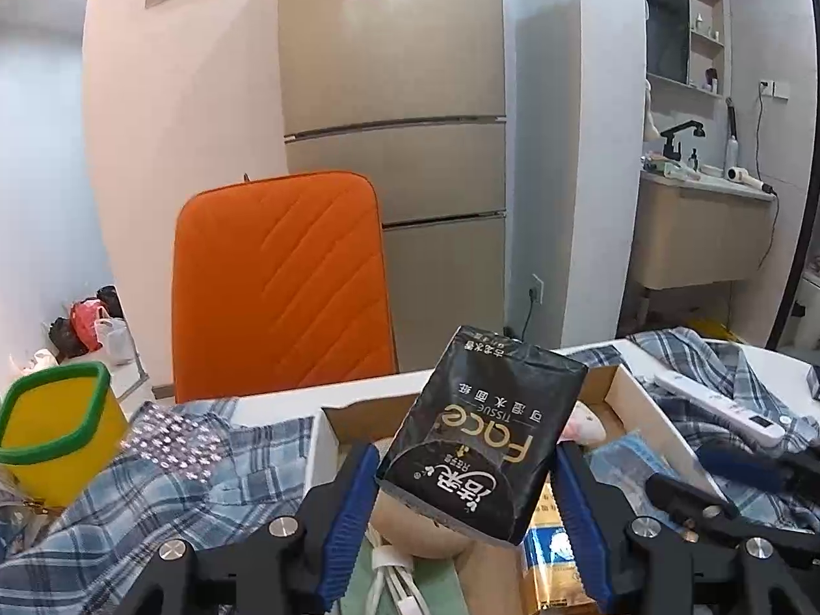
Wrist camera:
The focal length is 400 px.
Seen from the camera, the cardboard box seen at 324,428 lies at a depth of 10.4 in.
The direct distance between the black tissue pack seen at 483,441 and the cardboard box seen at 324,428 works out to 7.2 in.
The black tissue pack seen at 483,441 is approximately 1.9 in in width.
